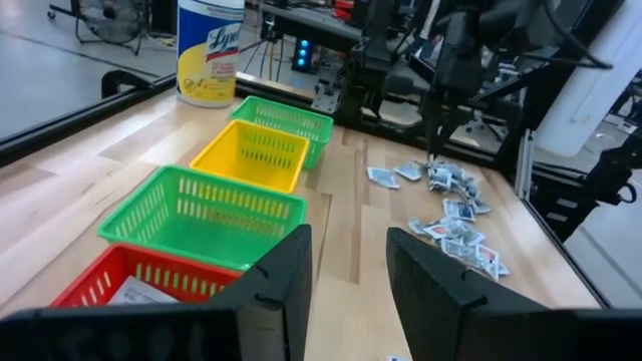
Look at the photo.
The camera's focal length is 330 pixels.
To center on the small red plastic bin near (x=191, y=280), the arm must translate left.
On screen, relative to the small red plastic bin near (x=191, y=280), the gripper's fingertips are higher.
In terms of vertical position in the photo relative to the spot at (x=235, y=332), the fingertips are further up.
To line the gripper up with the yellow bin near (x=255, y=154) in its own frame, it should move 11 centimetres left and 7 centimetres down.
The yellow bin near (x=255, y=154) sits 39 centimetres from the gripper's fingertips.
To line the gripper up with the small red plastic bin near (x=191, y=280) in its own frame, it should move 11 centimetres left and 10 centimetres down.
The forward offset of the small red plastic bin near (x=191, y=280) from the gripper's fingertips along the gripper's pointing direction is 11 centimetres.
